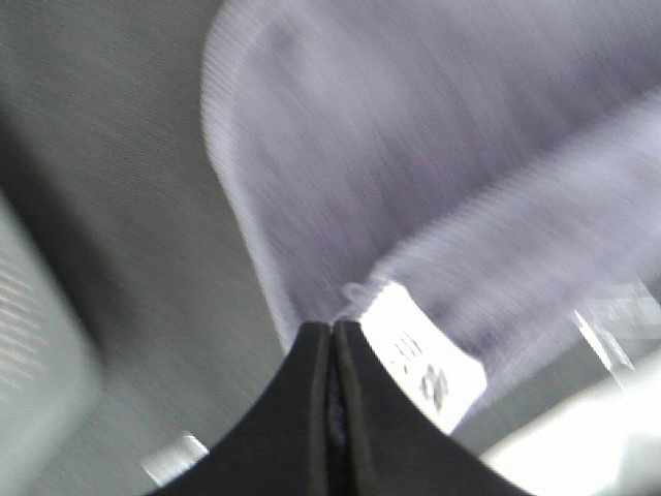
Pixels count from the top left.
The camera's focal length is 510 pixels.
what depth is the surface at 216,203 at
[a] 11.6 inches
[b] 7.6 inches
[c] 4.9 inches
a
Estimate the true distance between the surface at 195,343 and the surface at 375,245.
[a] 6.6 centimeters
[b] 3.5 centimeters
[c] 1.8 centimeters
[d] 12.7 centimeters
d
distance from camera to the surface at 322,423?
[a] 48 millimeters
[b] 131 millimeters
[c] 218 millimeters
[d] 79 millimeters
d
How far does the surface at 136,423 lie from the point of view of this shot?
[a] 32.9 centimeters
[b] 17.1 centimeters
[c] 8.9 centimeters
a
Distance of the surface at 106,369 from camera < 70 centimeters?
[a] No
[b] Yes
b
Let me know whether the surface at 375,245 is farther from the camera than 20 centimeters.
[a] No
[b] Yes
b
